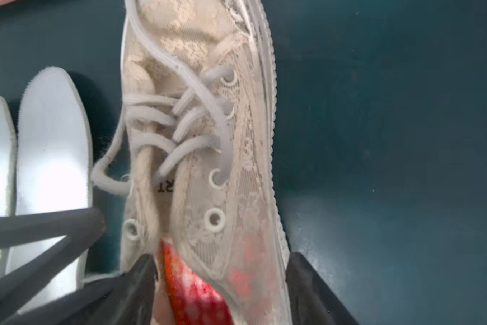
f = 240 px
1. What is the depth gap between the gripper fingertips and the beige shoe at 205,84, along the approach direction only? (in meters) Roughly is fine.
0.05
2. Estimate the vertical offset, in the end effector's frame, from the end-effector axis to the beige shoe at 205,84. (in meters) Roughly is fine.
0.06 up
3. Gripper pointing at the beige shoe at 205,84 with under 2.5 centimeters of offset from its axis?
no
